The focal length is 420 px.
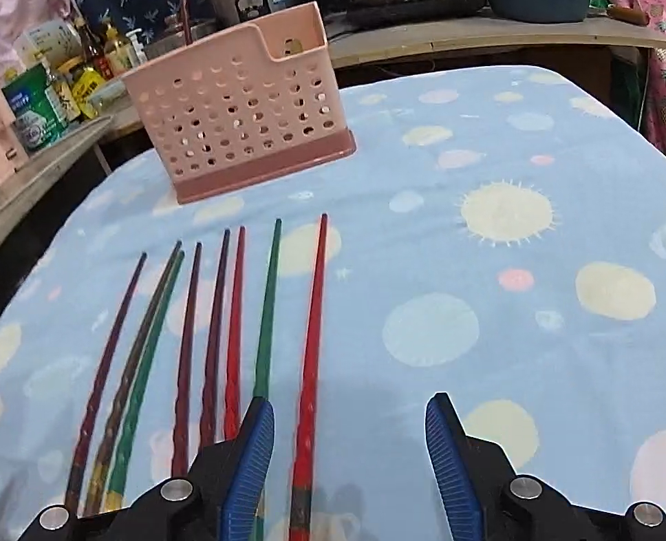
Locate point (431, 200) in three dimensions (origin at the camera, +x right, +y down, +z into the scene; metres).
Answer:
(0.069, -0.050, 0.294)

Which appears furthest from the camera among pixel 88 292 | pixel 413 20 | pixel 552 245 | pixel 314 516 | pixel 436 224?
pixel 413 20

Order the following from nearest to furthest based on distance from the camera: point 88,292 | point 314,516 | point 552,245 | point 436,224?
point 314,516 < point 552,245 < point 436,224 < point 88,292

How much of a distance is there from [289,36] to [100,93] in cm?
63.3

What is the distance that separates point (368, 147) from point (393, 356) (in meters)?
0.240

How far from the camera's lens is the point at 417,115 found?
42.2cm

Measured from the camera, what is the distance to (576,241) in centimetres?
22.6

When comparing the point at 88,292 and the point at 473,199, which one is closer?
the point at 473,199

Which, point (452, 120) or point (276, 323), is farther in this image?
point (452, 120)

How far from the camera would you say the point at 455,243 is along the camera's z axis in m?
0.253

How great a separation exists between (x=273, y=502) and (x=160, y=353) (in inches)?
5.16

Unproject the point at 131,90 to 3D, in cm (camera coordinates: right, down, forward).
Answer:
(-18.4, -16.7, 33.5)

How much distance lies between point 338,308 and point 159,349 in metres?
0.119

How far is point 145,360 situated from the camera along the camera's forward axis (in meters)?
0.250

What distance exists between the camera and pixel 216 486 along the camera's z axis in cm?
7.8

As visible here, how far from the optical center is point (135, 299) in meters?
0.304

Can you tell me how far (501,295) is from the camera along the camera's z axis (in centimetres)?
21.3

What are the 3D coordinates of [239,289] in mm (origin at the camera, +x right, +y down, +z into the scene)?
(-61, 12, 273)

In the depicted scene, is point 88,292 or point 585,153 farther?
point 88,292

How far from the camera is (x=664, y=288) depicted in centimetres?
18.1

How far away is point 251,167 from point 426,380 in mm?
275

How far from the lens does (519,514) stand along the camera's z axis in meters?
0.065

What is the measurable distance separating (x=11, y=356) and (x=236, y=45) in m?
0.338
